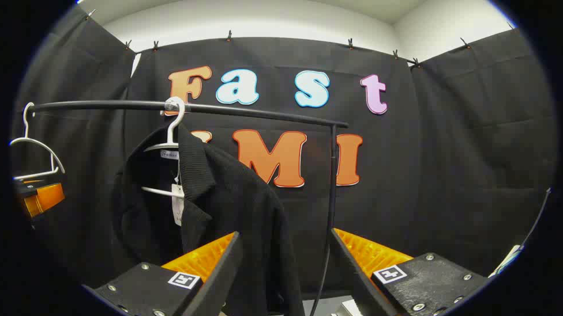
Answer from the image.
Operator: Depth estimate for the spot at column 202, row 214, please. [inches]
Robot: Approximately 8.4 in
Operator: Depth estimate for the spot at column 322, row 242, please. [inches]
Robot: Approximately 40.1 in
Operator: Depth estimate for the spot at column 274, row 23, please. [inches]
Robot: Approximately 39.8 in
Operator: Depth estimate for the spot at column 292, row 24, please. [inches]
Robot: Approximately 41.0 in
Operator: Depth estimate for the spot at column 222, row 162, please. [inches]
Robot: Approximately 11.0 in
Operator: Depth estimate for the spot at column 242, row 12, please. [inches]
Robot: Approximately 38.0 in
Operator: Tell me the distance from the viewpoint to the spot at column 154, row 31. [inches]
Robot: Approximately 33.3 in
